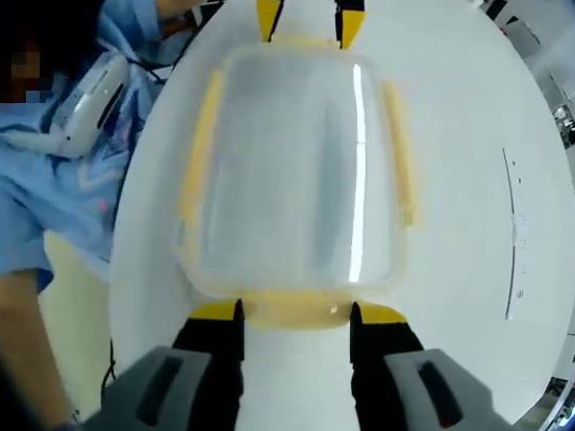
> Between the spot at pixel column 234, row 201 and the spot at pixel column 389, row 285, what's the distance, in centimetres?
17.5 centimetres or so.
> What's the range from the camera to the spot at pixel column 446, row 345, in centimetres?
18.3 centimetres or so.
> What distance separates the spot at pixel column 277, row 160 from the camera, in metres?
Around 0.213 metres.
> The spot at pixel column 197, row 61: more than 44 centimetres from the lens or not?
no
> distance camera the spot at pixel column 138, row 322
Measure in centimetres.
It's 18.8 centimetres away.
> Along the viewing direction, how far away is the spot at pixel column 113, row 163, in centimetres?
Roughly 23.1 centimetres.
